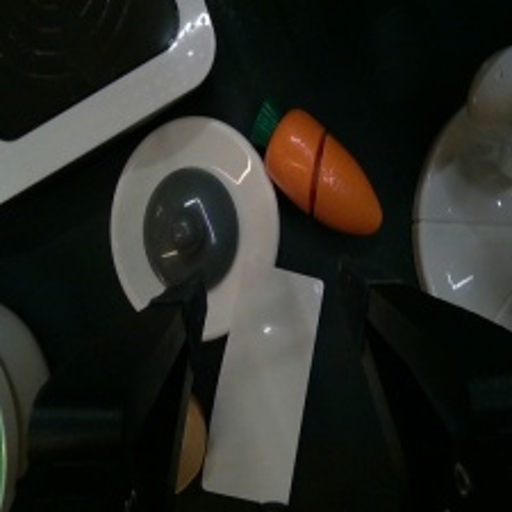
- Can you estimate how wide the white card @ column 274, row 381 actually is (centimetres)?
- 5.2 centimetres
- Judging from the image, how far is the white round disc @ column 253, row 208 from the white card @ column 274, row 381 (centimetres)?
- 7.9 centimetres
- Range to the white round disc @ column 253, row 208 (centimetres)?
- 21.4 centimetres
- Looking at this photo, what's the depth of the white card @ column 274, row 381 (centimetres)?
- 21.7 centimetres
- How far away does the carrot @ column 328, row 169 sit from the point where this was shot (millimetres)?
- 199 millimetres
